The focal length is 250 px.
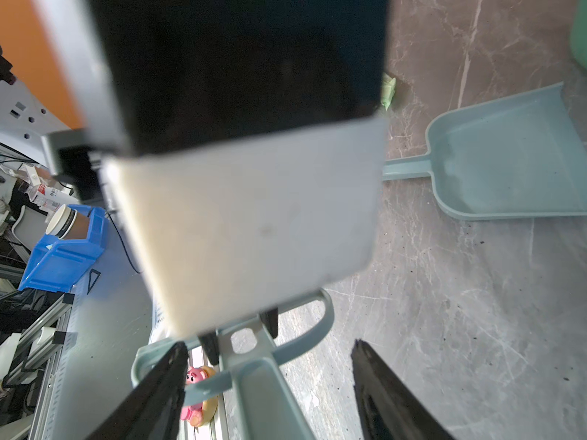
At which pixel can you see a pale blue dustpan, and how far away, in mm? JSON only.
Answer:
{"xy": [520, 152], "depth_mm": 258}

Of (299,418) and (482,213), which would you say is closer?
(299,418)

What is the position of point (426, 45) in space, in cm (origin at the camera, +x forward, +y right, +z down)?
(36.6, 18.6, -23.3)

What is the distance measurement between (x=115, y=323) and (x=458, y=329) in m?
0.603

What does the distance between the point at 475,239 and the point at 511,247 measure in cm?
2.5

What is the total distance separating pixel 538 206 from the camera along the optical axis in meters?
0.236

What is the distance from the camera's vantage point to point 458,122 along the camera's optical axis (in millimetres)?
294

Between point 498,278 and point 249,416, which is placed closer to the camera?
point 249,416

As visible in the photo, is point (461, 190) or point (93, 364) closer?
point (461, 190)

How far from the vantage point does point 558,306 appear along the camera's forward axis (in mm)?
208

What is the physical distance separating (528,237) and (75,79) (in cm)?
30.4

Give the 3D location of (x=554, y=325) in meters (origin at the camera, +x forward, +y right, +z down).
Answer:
(0.205, 0.190, 0.072)

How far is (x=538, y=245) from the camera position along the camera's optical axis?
8.93 inches

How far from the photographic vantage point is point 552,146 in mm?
247

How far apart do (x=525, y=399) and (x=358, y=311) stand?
0.414 ft

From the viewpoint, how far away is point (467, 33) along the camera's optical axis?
1.111 ft

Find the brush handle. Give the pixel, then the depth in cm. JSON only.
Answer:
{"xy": [265, 395], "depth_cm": 9.0}

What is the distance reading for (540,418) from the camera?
7.54 inches

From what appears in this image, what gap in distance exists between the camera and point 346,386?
253 millimetres
